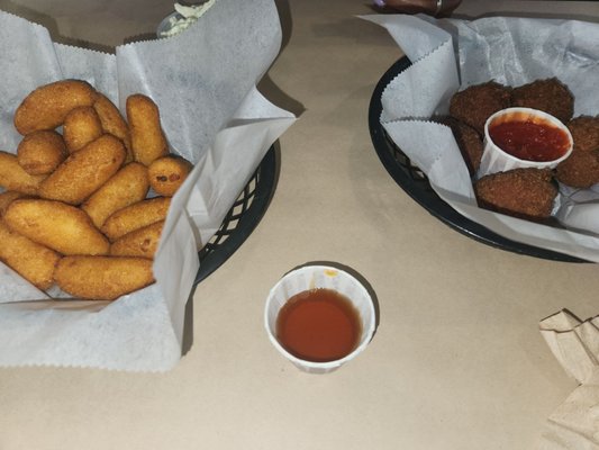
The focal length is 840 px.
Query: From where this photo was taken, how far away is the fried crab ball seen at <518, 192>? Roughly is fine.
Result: 0.50 meters.
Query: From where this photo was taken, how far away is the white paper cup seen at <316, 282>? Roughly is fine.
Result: 0.48 meters.
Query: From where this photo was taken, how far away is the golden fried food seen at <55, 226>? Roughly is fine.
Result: 0.48 meters.
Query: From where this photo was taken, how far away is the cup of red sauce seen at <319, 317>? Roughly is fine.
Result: 0.47 meters.
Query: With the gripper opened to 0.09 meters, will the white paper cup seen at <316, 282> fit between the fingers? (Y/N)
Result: Y.
